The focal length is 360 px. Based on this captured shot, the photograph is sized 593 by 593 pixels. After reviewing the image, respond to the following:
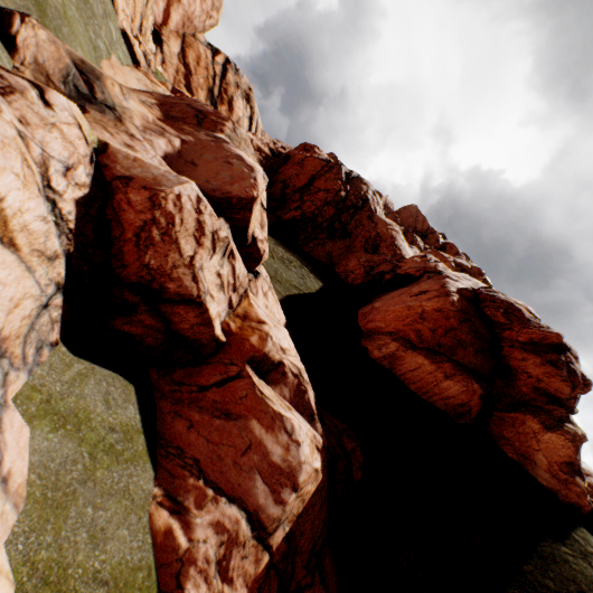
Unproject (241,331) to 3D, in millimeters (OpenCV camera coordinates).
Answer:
(-1993, 1242, 13226)

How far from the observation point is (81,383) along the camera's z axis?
9.11 metres

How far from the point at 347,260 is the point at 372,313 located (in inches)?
427

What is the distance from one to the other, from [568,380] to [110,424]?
22209 mm

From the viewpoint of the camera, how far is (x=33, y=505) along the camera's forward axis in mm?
6822

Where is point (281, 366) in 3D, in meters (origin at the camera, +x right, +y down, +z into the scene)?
(-0.53, 2.53, 13.41)

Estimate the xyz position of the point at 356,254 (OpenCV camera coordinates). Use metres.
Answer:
(5.97, -4.23, 34.95)

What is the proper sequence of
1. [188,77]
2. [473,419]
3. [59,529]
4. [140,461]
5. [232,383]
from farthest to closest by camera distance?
[188,77] > [473,419] > [232,383] > [140,461] > [59,529]

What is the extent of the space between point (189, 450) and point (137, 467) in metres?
1.41

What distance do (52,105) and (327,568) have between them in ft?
50.9

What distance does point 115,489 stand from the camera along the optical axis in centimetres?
846

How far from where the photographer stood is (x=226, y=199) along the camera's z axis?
43.5 ft

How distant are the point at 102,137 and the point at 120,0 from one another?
23.2 metres

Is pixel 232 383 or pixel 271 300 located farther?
pixel 271 300

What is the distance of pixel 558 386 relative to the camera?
63.8 ft

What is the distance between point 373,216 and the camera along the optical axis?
37746mm

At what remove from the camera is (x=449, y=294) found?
22664 mm

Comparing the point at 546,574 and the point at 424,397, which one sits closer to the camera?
the point at 546,574

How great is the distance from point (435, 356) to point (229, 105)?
168ft

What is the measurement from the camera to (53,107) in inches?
344

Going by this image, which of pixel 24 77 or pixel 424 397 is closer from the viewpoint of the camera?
pixel 24 77

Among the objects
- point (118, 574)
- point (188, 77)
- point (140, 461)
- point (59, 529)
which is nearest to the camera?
point (59, 529)

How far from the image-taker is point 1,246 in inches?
270
